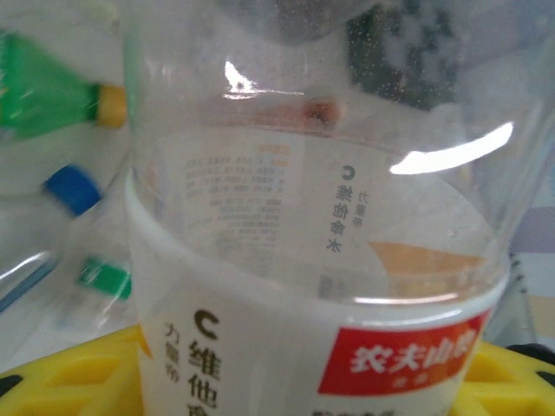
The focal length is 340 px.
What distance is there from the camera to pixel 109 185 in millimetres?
261

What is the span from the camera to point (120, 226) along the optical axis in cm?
26.4

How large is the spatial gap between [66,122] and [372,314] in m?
0.24

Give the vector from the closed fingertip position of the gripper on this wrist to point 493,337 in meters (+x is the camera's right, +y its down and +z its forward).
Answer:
(0.377, 0.184, 0.481)

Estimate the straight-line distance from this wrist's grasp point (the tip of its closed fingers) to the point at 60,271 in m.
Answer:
0.21

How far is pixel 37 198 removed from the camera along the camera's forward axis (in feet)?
0.77

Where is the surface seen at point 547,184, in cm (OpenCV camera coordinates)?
(47.1, -4.3, 57.6)

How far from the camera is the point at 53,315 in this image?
234 millimetres

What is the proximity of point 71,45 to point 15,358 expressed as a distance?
22.4 centimetres

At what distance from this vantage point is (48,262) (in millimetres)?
235

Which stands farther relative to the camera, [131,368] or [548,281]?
[548,281]

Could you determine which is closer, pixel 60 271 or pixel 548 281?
pixel 60 271

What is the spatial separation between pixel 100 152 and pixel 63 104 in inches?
2.12

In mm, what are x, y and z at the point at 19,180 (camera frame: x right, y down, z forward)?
(-172, -19, 229)

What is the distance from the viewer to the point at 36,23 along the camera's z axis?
242 mm

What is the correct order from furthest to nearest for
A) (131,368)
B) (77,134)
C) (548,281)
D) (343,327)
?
(548,281), (77,134), (131,368), (343,327)

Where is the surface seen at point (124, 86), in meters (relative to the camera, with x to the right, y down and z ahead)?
(-0.115, -0.096, 0.263)

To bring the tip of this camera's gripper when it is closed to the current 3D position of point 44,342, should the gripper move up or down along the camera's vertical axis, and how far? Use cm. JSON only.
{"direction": "down", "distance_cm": 5.6}

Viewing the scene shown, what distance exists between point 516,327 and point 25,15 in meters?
0.82

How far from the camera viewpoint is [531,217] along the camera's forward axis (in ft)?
2.00

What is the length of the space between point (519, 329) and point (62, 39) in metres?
0.81

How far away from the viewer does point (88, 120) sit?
0.23m

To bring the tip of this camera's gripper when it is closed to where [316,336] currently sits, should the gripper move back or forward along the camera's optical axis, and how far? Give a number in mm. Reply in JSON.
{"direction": "back", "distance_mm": 60}

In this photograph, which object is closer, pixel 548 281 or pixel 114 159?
pixel 114 159

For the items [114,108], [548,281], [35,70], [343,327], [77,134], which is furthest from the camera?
[548,281]

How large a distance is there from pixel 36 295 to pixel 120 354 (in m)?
0.21

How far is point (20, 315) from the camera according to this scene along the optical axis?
0.22 meters
